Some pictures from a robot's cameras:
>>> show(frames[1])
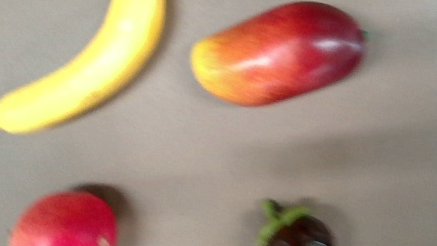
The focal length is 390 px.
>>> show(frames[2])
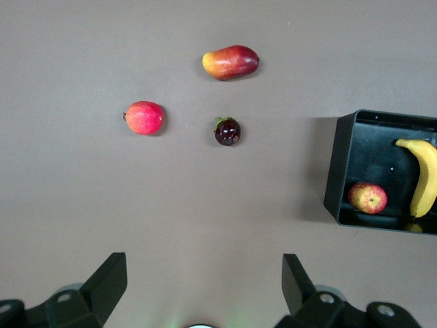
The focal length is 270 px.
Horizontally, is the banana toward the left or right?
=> right
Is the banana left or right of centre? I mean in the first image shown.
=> left
